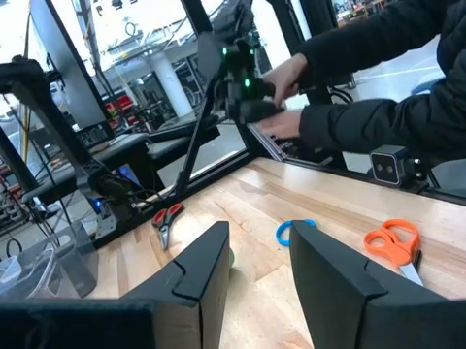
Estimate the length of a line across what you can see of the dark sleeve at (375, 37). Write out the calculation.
Physical size ≈ 7.1 cm
Endpoints: (368, 18), (385, 60)
Size in the image = √((385 − 368)² + (60 − 18)²) = 45 px
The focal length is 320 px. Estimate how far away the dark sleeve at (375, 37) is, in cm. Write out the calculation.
Depth = focal length × physical size / size in the image = 320 × 7.1 / 45 = 50.5 cm
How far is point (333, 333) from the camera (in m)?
0.07
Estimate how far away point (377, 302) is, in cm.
5.6
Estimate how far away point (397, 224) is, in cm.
34.6
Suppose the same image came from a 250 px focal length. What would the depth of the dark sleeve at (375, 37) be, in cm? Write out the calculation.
Depth = focal length × physical size / size in the image = 250 × 7.1 / 45 = 39.4 cm
